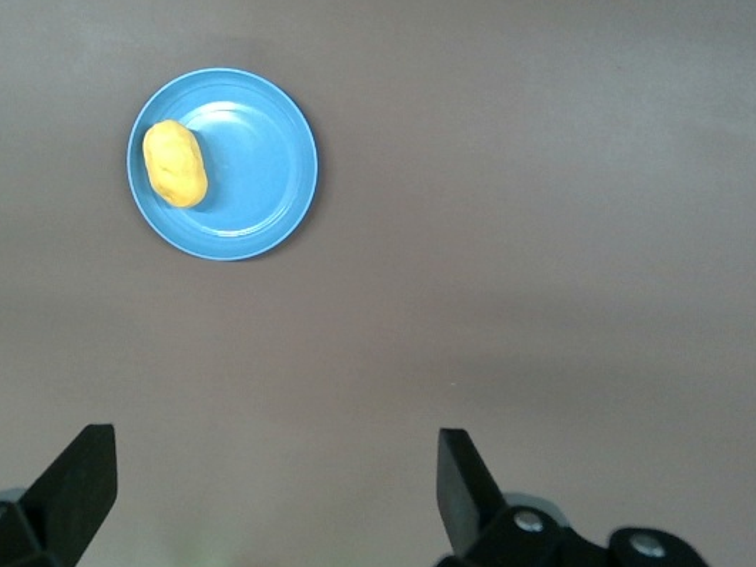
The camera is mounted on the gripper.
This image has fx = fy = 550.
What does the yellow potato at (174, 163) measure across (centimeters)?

5.7 cm.

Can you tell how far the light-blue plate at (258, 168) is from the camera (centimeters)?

59.1 cm.

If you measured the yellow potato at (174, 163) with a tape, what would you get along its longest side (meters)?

0.089 m.

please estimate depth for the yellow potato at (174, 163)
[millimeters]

543 mm.

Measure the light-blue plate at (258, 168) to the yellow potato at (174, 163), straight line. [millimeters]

91 mm.

